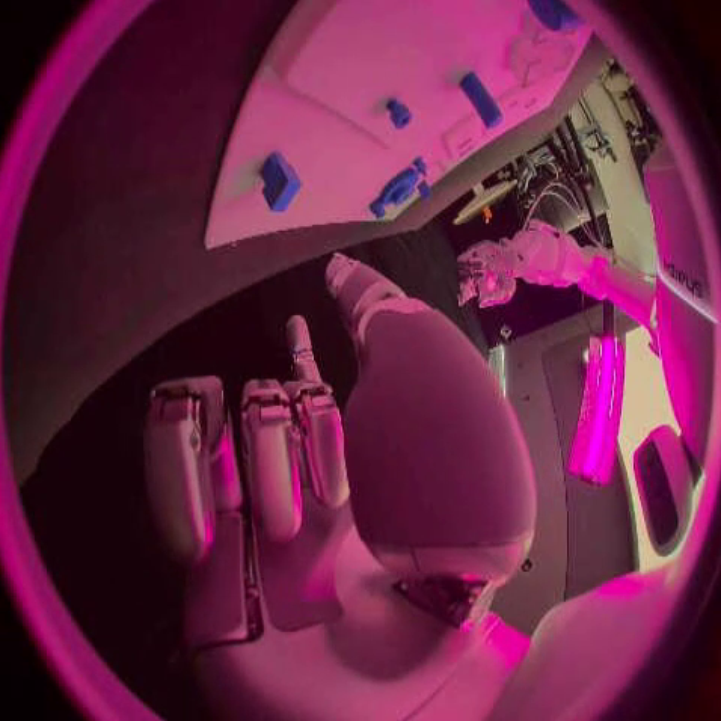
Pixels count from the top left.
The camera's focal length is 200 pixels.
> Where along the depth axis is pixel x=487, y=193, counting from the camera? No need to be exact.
~118 cm
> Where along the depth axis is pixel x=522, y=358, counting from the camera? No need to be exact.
~215 cm
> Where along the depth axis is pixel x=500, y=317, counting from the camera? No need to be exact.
~254 cm
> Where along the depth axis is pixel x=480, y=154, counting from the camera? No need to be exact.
~28 cm
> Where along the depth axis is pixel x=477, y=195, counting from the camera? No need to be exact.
~125 cm
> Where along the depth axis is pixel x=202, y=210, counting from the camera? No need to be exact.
~10 cm
